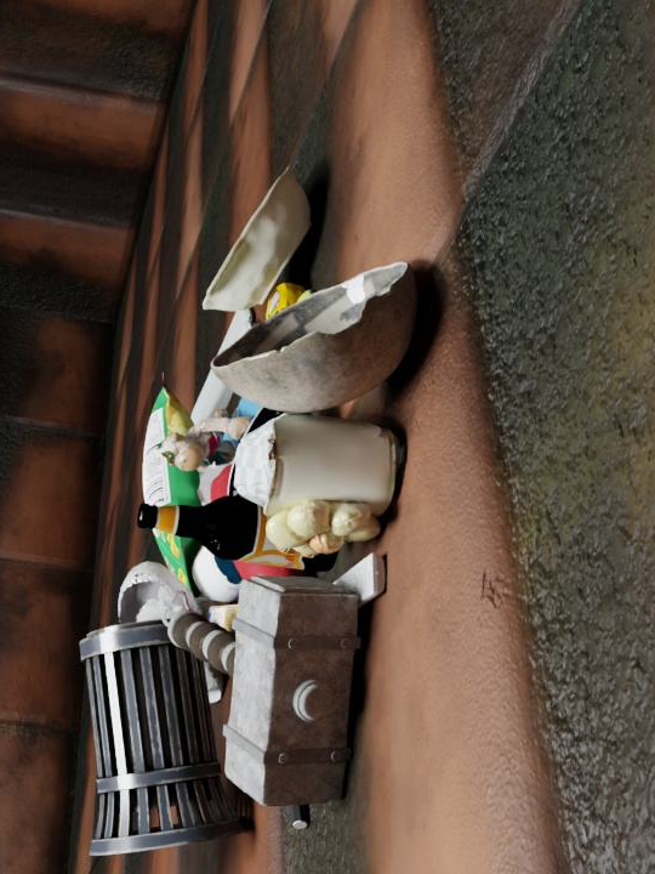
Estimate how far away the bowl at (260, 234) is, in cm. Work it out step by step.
Edge pixels: (291, 167), (205, 310)
True size ~ 19.3 cm
Size in the image = sqrt((291 - 205)**2 + (310 - 167)**2) = 167 px
Focal length ~ 1110 px
Distance from the camera = focal length * true size / size in the image = 1110 * 19.3 / 167 = 128.3 cm
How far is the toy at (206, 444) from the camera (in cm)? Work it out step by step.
Edge pixels: (166, 460), (251, 422)
True size ~ 10.8 cm
Size in the image = sqrt((251 - 166)**2 + (460 - 422)**2) = 93 px
Distance from the camera = focal length * true size / size in the image = 1110 * 10.8 / 93 = 128.9 cm
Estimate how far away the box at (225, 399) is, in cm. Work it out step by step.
Edge pixels: (246, 309), (193, 429)
True size ~ 18.3 cm
Size in the image = sqrt((246 - 193)**2 + (429 - 309)**2) = 131 px
Distance from the camera = focal length * true size / size in the image = 1110 * 18.3 / 131 = 155.1 cm
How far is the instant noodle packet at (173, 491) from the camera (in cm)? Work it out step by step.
Edge pixels: (171, 393), (171, 572)
True size ~ 22.6 cm
Size in the image = 572 - 393 = 179 px
Distance from the camera = focal length * true size / size in the image = 1110 * 22.6 / 179 = 140.1 cm
